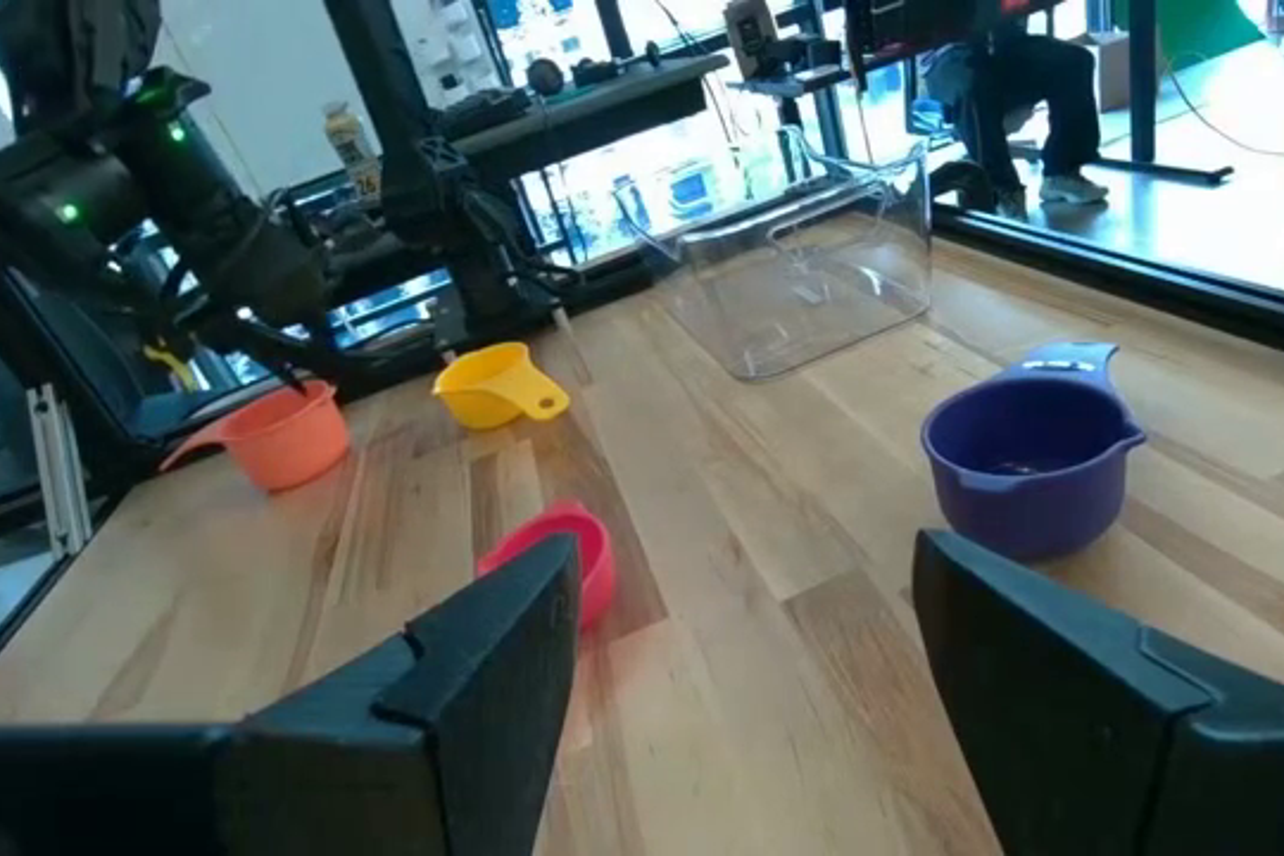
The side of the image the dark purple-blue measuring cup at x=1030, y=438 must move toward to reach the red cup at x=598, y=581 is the left.
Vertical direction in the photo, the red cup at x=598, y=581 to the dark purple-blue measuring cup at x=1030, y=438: up.
